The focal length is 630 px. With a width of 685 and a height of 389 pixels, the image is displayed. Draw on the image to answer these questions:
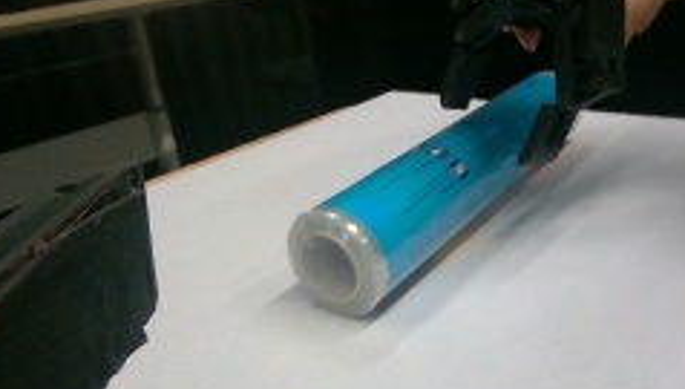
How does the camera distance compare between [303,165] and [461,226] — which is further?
[303,165]

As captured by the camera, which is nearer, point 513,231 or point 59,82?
point 513,231

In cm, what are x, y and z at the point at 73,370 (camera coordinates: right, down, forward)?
(-3.1, 2.0, 7.5)

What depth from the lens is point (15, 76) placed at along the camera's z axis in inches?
70.71

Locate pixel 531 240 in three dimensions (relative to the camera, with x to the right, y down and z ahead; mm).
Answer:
(116, 28, 377)

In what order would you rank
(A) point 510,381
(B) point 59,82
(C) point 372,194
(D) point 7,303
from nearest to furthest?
(D) point 7,303 < (A) point 510,381 < (C) point 372,194 < (B) point 59,82

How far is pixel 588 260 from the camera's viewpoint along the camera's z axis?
344mm

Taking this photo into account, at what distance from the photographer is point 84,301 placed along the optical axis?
0.252ft

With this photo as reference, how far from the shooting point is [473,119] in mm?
414

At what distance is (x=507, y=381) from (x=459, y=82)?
0.208 meters

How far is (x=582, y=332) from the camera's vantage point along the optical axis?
0.943ft

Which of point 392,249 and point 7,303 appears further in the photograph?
point 392,249

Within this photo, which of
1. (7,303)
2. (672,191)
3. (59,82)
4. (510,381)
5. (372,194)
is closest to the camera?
(7,303)

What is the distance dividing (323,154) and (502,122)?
8.36 inches

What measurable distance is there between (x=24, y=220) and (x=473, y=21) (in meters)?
0.336

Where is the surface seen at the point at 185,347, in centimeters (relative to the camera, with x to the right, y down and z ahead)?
(-7.9, 7.8, 32.9)

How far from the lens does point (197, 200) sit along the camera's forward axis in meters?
0.521

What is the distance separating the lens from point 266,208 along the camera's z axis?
0.483 meters

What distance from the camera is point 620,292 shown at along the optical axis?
0.313 metres

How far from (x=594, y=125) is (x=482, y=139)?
21.9cm

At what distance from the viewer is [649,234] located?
0.360 metres

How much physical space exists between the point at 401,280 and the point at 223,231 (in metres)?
0.174

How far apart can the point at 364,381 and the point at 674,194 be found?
26.1 centimetres
